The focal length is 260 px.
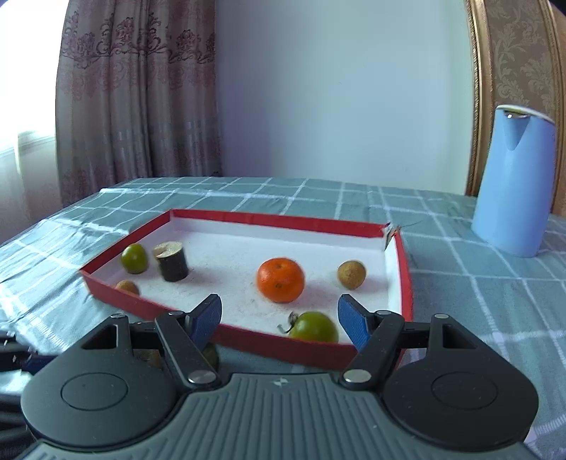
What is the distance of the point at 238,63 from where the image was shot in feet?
3.753

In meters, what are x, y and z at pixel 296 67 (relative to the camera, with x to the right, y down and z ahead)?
(0.073, -0.765, 1.025)

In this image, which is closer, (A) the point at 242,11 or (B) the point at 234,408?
(B) the point at 234,408

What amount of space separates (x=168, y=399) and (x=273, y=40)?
1371 mm

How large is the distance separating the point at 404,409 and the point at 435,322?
4.9cm

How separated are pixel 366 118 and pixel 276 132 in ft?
1.455

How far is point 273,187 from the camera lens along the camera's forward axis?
23.47 inches

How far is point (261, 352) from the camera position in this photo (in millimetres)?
180

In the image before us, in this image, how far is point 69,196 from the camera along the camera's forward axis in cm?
75.7

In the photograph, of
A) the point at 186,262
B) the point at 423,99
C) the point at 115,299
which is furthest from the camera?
the point at 423,99

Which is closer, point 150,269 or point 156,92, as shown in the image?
point 150,269

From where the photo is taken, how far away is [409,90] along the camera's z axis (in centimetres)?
83.3

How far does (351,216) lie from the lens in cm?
43.0

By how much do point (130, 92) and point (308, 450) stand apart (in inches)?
46.47

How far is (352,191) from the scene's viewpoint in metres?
0.572

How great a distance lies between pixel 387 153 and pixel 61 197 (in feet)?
4.237

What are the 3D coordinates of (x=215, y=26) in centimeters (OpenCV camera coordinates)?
(-36.3, -116.5, 109.5)

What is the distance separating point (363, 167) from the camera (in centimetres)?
106.8

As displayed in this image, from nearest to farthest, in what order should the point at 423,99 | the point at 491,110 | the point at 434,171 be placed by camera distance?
1. the point at 491,110
2. the point at 423,99
3. the point at 434,171

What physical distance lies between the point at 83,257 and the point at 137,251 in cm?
13.4

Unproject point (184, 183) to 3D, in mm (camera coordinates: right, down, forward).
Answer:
(-258, -142, 672)

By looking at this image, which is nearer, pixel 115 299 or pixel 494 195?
pixel 115 299

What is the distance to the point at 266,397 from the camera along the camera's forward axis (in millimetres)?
50
